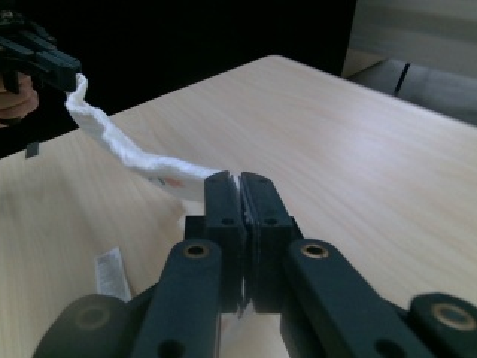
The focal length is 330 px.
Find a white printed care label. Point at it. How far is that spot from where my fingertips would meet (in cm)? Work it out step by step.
Where the fingertips would meet: at (232, 197), depth ≈ 11.2 cm
White printed care label: at (109, 263), depth ≈ 33.9 cm
Forward = object depth - fingertip depth = 33.9 - 11.2 = 22.7 cm
Right of the fingertips ≈ -11.1 cm
Down from the fingertips ≈ 8.2 cm
Distance = √(forward² + right² + down²) = √(22.7² + (-11.1)² + 8.2²) = 26.6 cm
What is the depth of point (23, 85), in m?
0.33
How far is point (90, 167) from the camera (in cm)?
48.4
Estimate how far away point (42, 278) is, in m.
0.34
